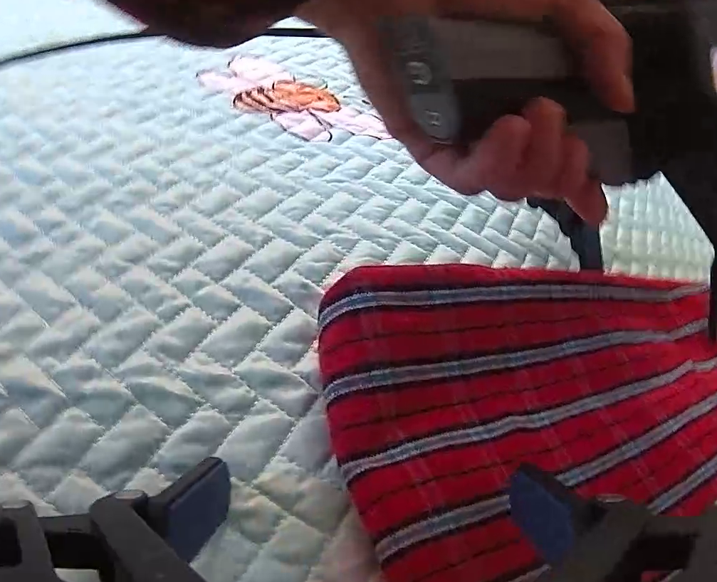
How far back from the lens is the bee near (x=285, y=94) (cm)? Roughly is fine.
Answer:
Its depth is about 41cm.
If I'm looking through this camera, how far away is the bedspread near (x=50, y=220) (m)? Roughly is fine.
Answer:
Approximately 0.24m.
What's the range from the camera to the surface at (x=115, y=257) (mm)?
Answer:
Maybe 234mm.
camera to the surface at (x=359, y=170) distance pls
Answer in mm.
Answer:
Depth: 353mm.
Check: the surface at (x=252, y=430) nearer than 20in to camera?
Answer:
yes
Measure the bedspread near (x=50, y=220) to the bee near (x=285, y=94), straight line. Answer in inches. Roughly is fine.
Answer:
Around 9in.
